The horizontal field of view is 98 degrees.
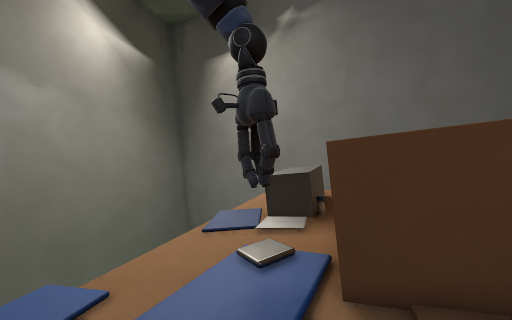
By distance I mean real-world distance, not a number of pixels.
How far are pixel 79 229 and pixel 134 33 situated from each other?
6.881ft

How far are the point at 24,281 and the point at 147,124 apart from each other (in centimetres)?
163.7

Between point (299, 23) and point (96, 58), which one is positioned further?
point (299, 23)

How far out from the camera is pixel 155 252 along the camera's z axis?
1.845 ft

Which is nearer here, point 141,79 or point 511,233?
point 511,233

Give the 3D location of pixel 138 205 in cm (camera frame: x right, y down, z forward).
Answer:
(-122.7, 47.5, 232.9)

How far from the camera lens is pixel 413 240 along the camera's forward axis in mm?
271

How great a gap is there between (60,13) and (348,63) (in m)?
2.58

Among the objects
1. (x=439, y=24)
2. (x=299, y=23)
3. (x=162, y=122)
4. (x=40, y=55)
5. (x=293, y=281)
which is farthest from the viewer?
(x=162, y=122)

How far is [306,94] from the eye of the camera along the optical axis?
2405 mm

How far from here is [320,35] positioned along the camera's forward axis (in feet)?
7.65

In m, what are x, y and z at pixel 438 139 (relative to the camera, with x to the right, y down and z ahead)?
(0.211, -0.024, 0.258)

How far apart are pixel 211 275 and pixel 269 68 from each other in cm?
250.5

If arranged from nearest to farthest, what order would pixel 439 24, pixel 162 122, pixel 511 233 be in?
pixel 511 233 < pixel 439 24 < pixel 162 122

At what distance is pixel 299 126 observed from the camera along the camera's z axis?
8.019 ft

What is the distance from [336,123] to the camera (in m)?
2.30

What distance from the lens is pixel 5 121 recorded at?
146.8cm

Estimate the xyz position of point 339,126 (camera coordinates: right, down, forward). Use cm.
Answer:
(85.9, -34.5, 229.4)

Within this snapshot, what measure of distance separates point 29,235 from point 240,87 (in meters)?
1.98

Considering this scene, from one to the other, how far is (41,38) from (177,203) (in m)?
1.98

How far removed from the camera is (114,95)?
86.63 inches

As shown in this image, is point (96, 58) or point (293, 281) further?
point (96, 58)

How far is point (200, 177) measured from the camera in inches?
115.99
